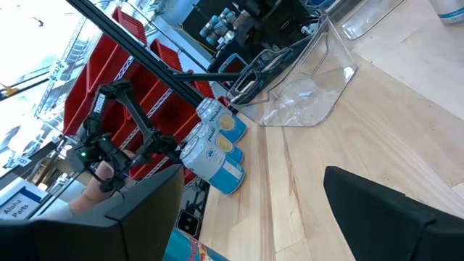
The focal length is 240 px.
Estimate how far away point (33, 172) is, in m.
3.503
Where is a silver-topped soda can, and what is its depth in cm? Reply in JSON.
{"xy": [205, 159], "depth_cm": 42.7}
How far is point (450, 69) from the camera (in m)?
0.260
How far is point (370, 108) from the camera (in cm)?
31.8
